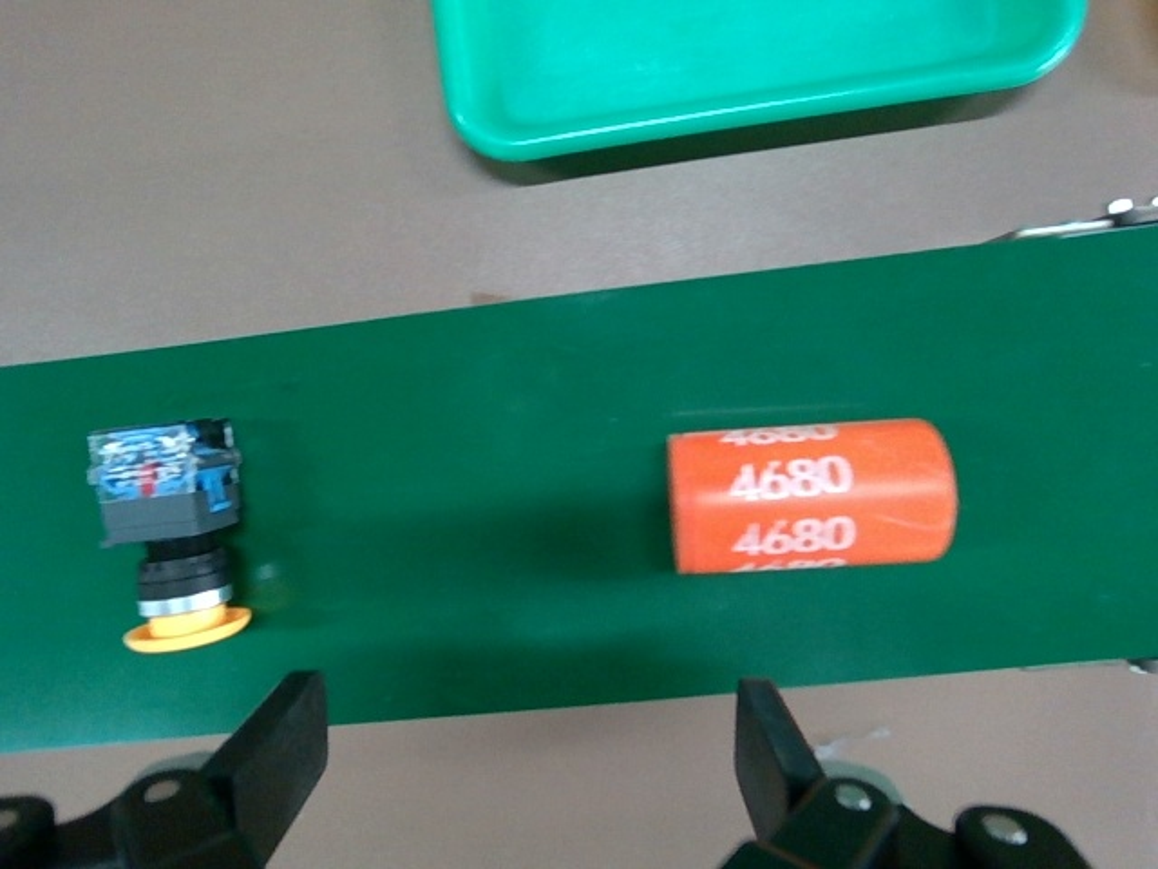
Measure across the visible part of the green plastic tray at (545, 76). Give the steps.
True size ≈ 23.4 cm
Edge pixels: (444, 80), (1032, 80)
Size in pixels = 1032 - 444 = 588 px
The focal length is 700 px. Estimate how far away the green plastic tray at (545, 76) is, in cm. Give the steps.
Distance from the camera = focal length × true size / size in pixels = 700 × 23.4 / 588 = 27.9 cm
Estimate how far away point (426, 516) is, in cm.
25.7
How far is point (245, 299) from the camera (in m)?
0.326
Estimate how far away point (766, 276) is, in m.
0.241
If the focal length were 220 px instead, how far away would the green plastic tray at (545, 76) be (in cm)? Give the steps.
Distance from the camera = focal length × true size / size in pixels = 220 × 23.4 / 588 = 8.8 cm
